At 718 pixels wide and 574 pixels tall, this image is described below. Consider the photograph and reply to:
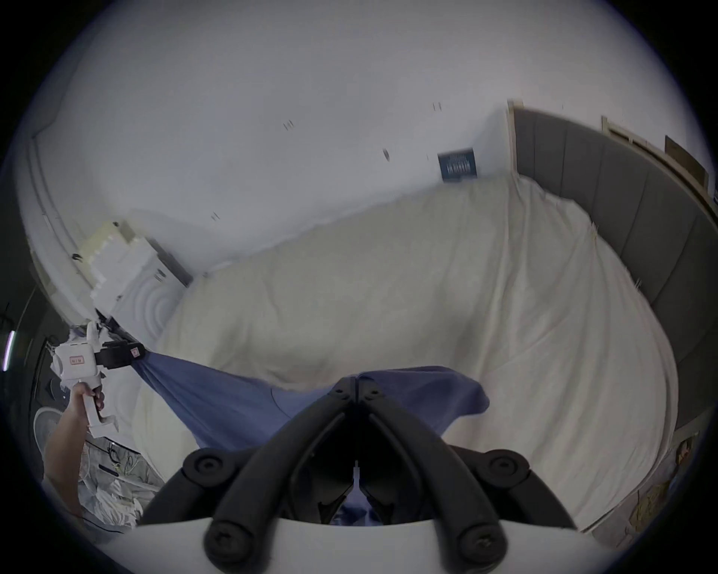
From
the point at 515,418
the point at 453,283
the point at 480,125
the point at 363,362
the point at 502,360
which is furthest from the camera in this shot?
the point at 480,125

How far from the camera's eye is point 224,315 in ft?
2.369

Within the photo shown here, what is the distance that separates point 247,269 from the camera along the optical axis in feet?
2.964

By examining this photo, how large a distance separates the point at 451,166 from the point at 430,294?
0.719 metres

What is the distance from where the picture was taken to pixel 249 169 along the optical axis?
828mm

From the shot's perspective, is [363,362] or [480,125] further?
[480,125]

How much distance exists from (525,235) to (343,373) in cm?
57.8

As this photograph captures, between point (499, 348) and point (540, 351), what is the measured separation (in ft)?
0.286

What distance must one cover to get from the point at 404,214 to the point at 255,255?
72.4 cm

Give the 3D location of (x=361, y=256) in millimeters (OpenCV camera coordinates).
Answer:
(7, -95, 651)

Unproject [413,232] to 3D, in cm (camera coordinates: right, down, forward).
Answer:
(17.0, -17.4, 64.3)

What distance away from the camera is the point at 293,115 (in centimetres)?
66.7

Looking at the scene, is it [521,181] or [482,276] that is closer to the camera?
[482,276]

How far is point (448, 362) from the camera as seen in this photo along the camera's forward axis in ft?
1.157

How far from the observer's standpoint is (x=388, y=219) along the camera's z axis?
2.443ft

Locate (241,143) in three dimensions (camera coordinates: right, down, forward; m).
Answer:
(-0.540, -0.662, 0.731)

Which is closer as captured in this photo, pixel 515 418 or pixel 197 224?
pixel 515 418

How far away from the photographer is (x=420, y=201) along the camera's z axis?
0.766m

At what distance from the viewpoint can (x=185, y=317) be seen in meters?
0.861

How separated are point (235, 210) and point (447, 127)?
1.120 m

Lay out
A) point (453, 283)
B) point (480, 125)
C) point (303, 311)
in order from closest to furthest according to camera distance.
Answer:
point (453, 283) < point (303, 311) < point (480, 125)

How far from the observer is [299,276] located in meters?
0.700

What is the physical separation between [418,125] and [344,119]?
1.005 ft
